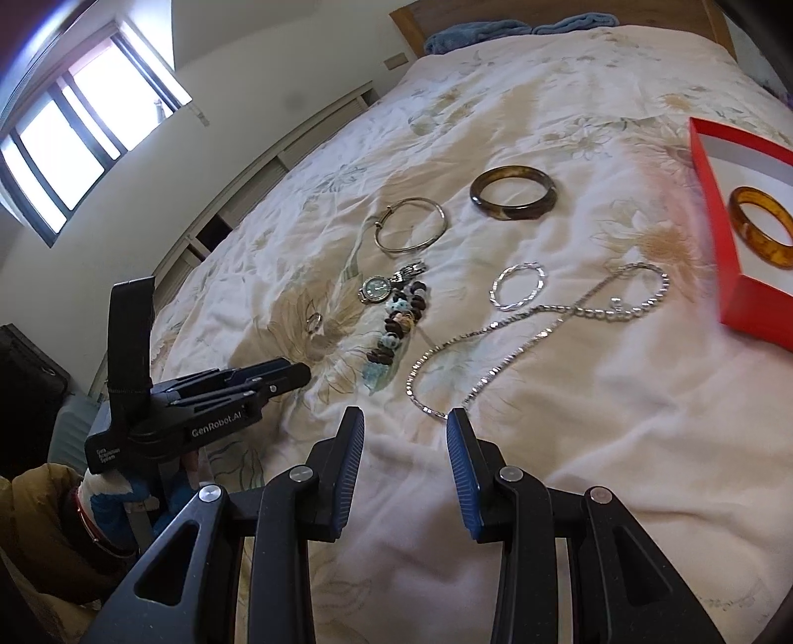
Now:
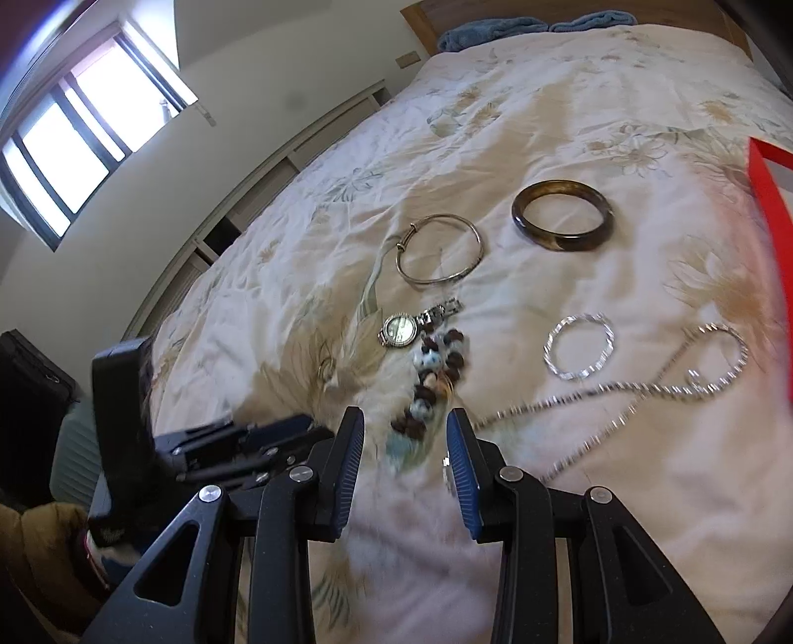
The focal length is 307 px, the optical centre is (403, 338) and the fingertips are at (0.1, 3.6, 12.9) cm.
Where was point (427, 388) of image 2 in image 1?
[395, 321]
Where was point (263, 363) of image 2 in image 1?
[259, 321]
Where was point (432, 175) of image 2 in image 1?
[406, 167]
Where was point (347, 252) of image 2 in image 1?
[333, 232]
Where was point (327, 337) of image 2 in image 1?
[314, 297]
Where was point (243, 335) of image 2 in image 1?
[241, 307]
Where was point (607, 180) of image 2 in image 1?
[556, 164]
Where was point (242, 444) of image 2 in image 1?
[228, 381]
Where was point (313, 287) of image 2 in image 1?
[303, 259]
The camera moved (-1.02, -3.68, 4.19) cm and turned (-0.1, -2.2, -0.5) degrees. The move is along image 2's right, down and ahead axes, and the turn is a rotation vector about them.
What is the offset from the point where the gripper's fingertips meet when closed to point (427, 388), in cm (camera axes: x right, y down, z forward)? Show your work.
In image 1: (395, 321)
Lens distortion: small
Without the rotation = (395, 321) rotated by (0.1, 2.2, 0.5) degrees = (407, 320)
Parallax in y = 320 − 388 = -68 px
Pixels from centre = 320 − 338 = -18 px
Depth = (focal length × move down − pixels from centre × move ahead) ÷ parallax = (307 × (-3.68) − (-18) × 4.19) ÷ (-68) = (-1129.76 − (-75.42)) ÷ (-68) = -1054.34 ÷ (-68) = 15.5 cm
Right of the camera = (x − centre x) × depth ÷ focal length = (427 − 403) × 15.5 ÷ 307 = 1.2 cm
Down from the camera = (y − centre y) × depth ÷ focal length = (388 − 338) × 15.5 ÷ 307 = 2.5 cm
Offset = (right, down, depth) − fingertips = (1.2, 2.5, 15.5) − (0.1, 3.6, 12.9) = (1.1, -1.1, 2.6) cm
Between the fingers? no
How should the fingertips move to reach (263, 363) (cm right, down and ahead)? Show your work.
In image 1: (259, 321)
Lens distortion: too large to triangulate
Depth by eye ≈ 22.4 cm
Right of the camera ≈ -11.1 cm
Down from the camera ≈ 2.0 cm
Offset = (right, down, depth) − fingertips = (-11.1, 2.0, 22.4) − (0.1, 3.6, 12.9) = (-11.2, -1.6, 9.5) cm
Between the fingers? no
